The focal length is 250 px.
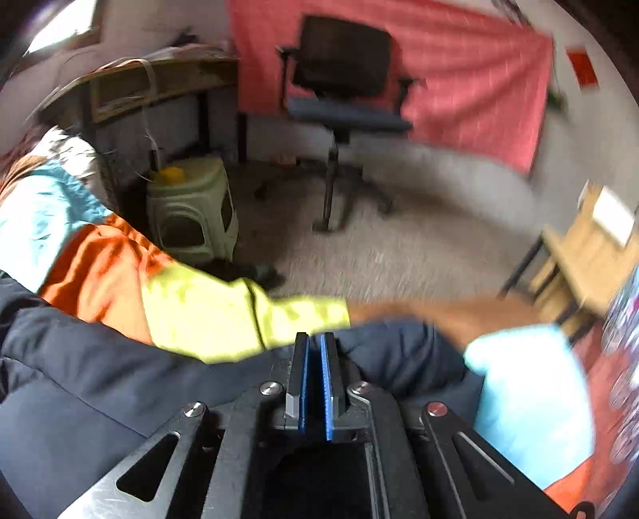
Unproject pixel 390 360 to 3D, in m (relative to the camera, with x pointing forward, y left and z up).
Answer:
(0.117, -0.038, -0.042)

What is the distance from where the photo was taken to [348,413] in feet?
0.22

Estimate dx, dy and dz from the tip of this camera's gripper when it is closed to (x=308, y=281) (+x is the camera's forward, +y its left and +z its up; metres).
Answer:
(0.704, 0.028, 0.024)

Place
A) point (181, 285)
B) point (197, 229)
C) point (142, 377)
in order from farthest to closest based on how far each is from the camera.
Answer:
point (197, 229) → point (181, 285) → point (142, 377)

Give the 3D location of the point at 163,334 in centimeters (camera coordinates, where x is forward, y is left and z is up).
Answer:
(16.7, 12.3, -4.6)

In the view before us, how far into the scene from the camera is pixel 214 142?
1380 millimetres

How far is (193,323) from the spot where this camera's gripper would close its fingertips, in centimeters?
11.4

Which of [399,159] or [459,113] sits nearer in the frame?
[459,113]

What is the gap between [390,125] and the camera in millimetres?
724

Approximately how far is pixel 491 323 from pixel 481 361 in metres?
0.04

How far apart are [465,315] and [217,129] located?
1.70m

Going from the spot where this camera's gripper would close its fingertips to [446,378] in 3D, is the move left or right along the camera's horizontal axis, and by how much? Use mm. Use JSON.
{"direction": "right", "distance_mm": 74}

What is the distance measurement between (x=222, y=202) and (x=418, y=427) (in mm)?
757

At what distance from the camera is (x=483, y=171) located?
46.26 inches

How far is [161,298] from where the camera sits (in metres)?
0.19

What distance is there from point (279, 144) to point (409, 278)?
1.12 metres

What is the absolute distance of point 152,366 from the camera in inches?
4.72

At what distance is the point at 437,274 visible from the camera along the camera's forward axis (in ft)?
3.08

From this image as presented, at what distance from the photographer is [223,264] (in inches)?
29.96

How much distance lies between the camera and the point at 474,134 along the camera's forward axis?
3.380 feet

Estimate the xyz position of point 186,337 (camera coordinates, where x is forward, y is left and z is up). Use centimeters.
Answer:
(17.1, 10.2, -4.7)

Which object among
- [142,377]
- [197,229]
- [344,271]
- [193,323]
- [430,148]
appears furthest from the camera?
[430,148]

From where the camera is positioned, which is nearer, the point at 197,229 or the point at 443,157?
the point at 197,229

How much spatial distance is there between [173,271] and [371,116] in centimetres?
84.8

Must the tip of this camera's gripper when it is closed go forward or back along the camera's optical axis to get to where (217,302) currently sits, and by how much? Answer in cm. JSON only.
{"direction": "forward", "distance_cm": 7.7}

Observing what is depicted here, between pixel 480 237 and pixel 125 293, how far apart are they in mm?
1525
